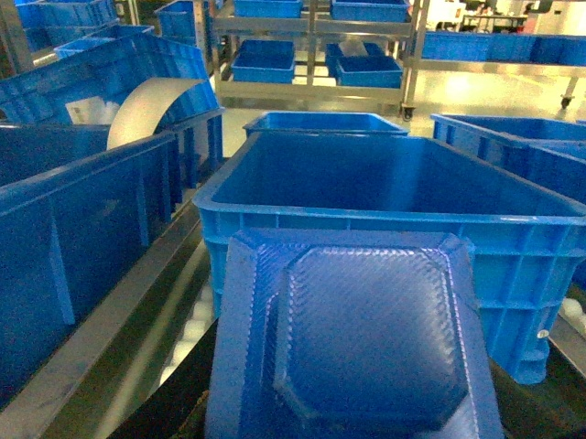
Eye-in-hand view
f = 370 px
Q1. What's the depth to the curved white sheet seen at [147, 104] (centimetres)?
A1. 58.8 cm

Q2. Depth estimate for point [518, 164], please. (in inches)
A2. 25.7 in

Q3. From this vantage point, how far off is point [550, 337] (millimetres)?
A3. 367 mm

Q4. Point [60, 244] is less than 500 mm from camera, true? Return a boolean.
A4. true

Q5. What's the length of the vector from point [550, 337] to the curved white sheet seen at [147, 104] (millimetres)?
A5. 622 mm

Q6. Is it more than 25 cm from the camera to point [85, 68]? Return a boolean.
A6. true

